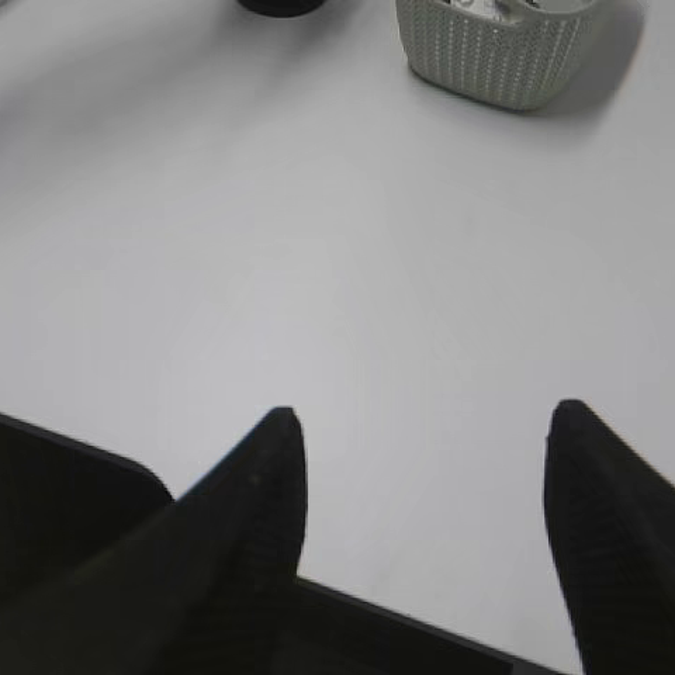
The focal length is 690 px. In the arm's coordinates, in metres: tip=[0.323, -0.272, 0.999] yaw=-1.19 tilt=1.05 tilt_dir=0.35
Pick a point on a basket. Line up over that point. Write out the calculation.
Basket: at (511, 59)
Where the gripper would land: (401, 667)
Offset right in the image ≈ 0.070 m
Offset up in the image ≈ 0.362 m
Image right, in the arm's axes = (cos(yaw), sin(yaw)) = (cos(-1.19), sin(-1.19)) = (0.372, -0.928)
Image up, in the arm's axes = (-sin(yaw), cos(yaw)) = (0.928, 0.372)
Move = offset right · image right + offset up · image up = 0.070 · (0.372, -0.928) + 0.362 · (0.928, 0.372) = (0.362, 0.070) m
Goal = tip + move = (0.323, -0.272) + (0.362, 0.070) = (0.685, -0.202) m
Distance to move = √(0.362² + 0.070²) = 0.369 m
Lined up before moving (within 0.02 m)? 0.369 ≥ 0.02, so no
